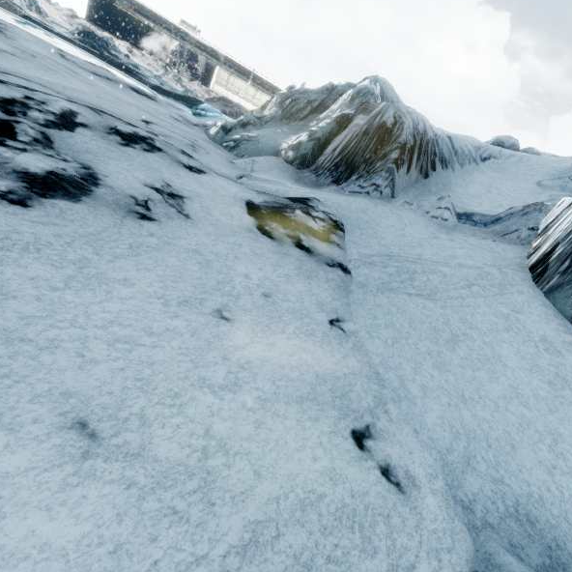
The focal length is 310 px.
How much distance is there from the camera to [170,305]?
2221 mm

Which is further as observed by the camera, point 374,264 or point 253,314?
point 374,264

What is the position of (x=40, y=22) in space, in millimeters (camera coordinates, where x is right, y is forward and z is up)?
(-13580, 16898, 14581)

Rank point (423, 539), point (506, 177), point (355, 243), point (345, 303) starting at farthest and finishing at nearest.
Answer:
1. point (506, 177)
2. point (355, 243)
3. point (345, 303)
4. point (423, 539)

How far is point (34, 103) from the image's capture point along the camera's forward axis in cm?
339

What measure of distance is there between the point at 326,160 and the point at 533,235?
5.32 m

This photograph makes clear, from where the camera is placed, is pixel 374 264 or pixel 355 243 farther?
pixel 355 243

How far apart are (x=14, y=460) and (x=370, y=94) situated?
454 inches

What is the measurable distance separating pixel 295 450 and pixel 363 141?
26.2 feet

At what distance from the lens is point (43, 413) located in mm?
1289

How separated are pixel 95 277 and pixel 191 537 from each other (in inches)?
64.2

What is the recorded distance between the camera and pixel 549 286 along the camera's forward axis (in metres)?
4.23

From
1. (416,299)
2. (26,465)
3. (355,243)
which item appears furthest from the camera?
(355,243)

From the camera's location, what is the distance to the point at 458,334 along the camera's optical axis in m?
3.28

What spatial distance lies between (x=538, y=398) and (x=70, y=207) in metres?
4.22

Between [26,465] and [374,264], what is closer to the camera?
[26,465]

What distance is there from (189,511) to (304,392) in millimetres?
999

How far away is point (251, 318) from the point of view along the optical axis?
8.29 feet

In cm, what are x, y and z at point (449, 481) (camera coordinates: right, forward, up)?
(100, 191, -119)

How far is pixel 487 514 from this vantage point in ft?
5.86

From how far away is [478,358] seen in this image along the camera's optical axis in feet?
9.81

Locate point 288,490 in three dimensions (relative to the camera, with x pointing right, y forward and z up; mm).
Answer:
(13, 1477, -959)

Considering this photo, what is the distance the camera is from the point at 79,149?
10.5ft
